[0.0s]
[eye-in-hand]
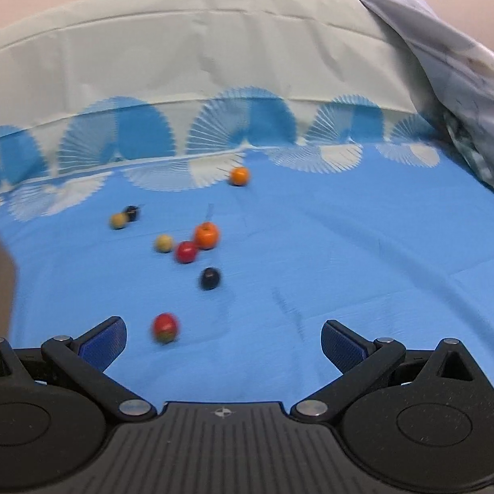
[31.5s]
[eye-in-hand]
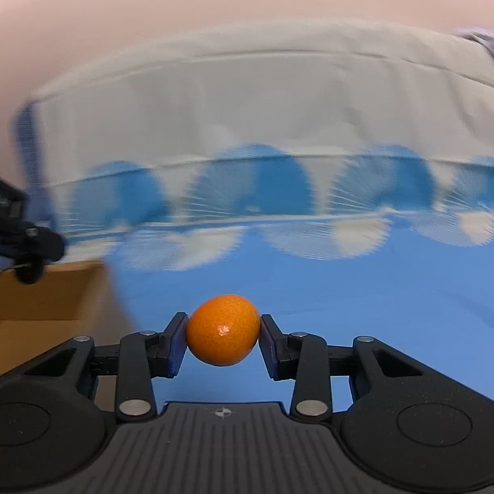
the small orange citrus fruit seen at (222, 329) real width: 1.2 in
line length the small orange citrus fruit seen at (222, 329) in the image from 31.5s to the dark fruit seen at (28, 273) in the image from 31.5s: 5.3 in
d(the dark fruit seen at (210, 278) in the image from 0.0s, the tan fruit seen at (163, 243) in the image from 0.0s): 4.0 in
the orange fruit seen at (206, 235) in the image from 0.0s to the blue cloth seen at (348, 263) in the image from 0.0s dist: 8.1 in
